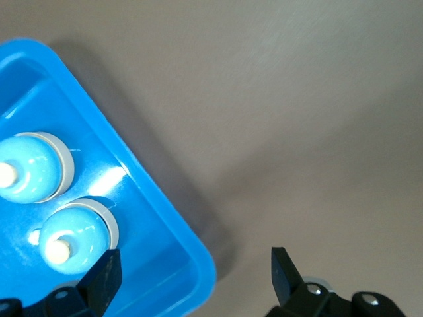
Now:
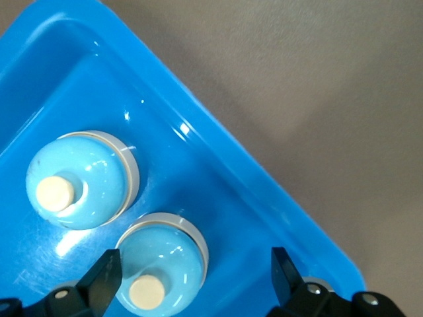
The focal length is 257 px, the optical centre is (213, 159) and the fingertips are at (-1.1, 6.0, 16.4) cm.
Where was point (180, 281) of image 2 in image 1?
[87, 249]
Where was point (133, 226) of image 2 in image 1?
[64, 206]
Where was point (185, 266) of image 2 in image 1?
[93, 240]
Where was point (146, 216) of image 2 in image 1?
[76, 200]
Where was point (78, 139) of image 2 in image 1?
[29, 139]
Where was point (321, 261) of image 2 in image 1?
[193, 257]
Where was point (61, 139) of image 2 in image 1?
[17, 136]
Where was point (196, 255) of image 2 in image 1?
[105, 234]
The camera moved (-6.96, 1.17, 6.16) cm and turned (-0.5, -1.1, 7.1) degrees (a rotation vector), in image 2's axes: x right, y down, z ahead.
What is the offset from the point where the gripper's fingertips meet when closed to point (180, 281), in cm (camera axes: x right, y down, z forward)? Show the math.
Match in image 1: (87, 249)
Lens distortion: small
Without the rotation = (87, 249) rotated by (0.5, 1.1, -7.1) degrees = (105, 260)
Shift in x = 105 - 180 = -75 px
Pixels from centre = 105 - 213 = -108 px
Depth = (focal length × move right - pixels from centre × move ahead) / shift = (257 × (-6.96) - (-108) × 6.16) / (-75) = (-1788.72 - (-665.28)) / (-75) = -1123.44 / (-75) = 15.0 cm
Right of the camera = (x - centre x) × depth / focal length = (180 - 213) × 15.0 / 257 = -1.9 cm
Down from the camera = (y - centre y) × depth / focal length = (281 - 159) × 15.0 / 257 = 7.1 cm
Offset = (right, down, depth) - fingertips = (-1.9, 7.1, 15.0) - (-1.1, 6.0, 16.4) = (-0.8, 1.1, -1.4) cm
Would closing now pinch that exact spot? yes
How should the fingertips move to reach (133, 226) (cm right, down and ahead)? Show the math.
Match in image 1: (64, 206)
Lens distortion: small
Without the rotation = (64, 206) rotated by (0.5, 1.1, -7.1) degrees = (77, 221)
Shift in x = 77 - 133 = -56 px
Pixels from centre = 77 - 213 = -136 px
Depth = (focal length × move right - pixels from centre × move ahead) / shift = (257 × (-6.96) - (-136) × 6.16) / (-56) = (-1788.72 - (-837.76)) / (-56) = -950.96 / (-56) = 17.0 cm
Right of the camera = (x - centre x) × depth / focal length = (133 - 213) × 17.0 / 257 = -5.3 cm
Down from the camera = (y - centre y) × depth / focal length = (226 - 159) × 17.0 / 257 = 4.4 cm
Offset = (right, down, depth) - fingertips = (-5.3, 4.4, 17.0) - (-1.1, 6.0, 16.4) = (-4.2, -1.6, 0.6) cm
Would closing now pinch that exact spot? maybe
